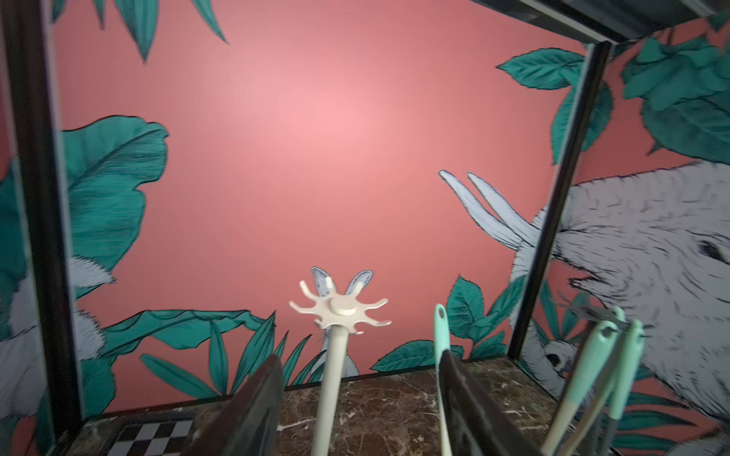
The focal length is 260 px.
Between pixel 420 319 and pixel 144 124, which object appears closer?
pixel 144 124

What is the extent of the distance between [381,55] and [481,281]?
680 mm

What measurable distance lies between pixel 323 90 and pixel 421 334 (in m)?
0.693

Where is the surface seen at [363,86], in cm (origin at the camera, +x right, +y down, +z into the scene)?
(1.1, -28.2, 57.2)

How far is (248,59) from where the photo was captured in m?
0.486

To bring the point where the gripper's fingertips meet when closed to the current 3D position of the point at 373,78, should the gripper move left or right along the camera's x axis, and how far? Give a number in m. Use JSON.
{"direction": "right", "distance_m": 0.034}

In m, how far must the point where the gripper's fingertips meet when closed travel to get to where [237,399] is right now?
0.042

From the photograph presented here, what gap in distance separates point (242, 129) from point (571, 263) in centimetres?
97.3

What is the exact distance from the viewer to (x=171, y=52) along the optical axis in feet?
1.457

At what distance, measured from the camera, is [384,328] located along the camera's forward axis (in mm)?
738

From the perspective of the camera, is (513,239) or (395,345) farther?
(513,239)

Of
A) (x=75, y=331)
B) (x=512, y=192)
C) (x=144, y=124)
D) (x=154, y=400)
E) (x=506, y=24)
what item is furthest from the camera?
(x=512, y=192)

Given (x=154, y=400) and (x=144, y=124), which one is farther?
(x=154, y=400)

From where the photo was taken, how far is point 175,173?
1.590 feet

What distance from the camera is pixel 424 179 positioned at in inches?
26.73

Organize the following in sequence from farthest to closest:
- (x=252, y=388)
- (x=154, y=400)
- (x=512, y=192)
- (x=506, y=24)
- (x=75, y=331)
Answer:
(x=512, y=192), (x=506, y=24), (x=154, y=400), (x=75, y=331), (x=252, y=388)

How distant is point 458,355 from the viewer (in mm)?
859

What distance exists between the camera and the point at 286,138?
1.768 ft

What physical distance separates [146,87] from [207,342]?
1.607 ft

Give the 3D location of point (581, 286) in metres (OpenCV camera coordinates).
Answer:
(0.661, 0.181, 0.756)

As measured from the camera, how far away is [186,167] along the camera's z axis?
19.21 inches

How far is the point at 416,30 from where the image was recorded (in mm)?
588

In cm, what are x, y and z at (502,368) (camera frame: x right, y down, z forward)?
(46.0, 44.3, 81.8)

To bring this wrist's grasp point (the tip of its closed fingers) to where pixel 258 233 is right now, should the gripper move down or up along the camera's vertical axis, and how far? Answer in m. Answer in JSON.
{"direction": "up", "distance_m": 0.026}

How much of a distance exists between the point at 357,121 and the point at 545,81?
0.578 metres

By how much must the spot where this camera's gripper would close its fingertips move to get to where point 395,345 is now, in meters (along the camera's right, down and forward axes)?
(0.109, 0.295, 0.667)

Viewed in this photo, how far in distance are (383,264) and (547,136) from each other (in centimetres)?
61.8
